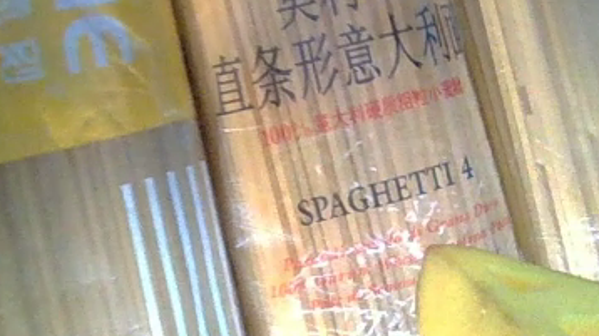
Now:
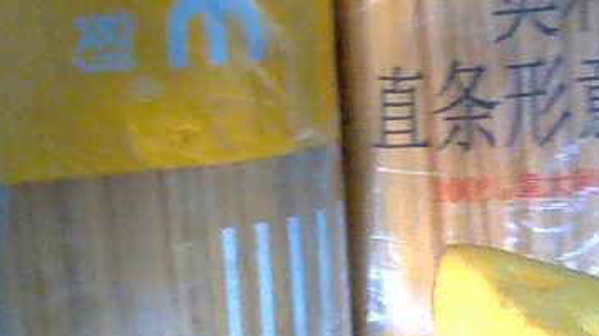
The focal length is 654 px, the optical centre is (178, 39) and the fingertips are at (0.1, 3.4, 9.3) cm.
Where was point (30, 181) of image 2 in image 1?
out of view
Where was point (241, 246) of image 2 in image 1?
[136, 197]
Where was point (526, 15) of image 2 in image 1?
[298, 9]
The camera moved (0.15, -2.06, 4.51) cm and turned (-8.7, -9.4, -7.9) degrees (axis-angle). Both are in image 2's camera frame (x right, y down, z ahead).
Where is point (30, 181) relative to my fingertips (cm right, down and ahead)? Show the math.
Match in image 1: out of view, so can't triangulate
Depth ≈ 10.2 cm
Right of the camera = (x − centre x) × depth ÷ focal length = (30 − 178) × 10.2 ÷ 654 = -2.3 cm
Down from the camera = (y − centre y) × depth ÷ focal length = (181 − 39) × 10.2 ÷ 654 = 2.2 cm
From the fingertips = (right, down, depth) − fingertips = (-2.3, 2.2, 10.2) − (0.1, 3.4, 9.3) = (-2.4, -1.2, 0.9) cm
Would closing now pinch that exact spot? maybe
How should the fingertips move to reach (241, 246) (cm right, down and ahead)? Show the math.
Match in image 1: (136, 197)
Lens distortion: small
Without the rotation = (136, 197) rotated by (8.7, 9.4, 7.9) degrees = (229, 95)
Parallax in y = 95 − 246 = -151 px
Pixels from centre = 95 − 39 = 56 px
Depth = (focal length × move down − pixels from centre × move ahead) ÷ parallax = (654 × (-2.06) − 56 × 4.51) ÷ (-151) = (-1347.24 − 252.56) ÷ (-151) = -1599.8 ÷ (-151) = 10.6 cm
Right of the camera = (x − centre x) × depth ÷ focal length = (241 − 178) × 10.6 ÷ 654 = 1.0 cm
Down from the camera = (y − centre y) × depth ÷ focal length = (246 − 39) × 10.6 ÷ 654 = 3.4 cm
From the fingertips = (right, down, depth) − fingertips = (1.0, 3.4, 10.6) − (0.1, 3.4, 9.3) = (0.9, 0.0, 1.3) cm
Would closing now pinch that exact spot? maybe
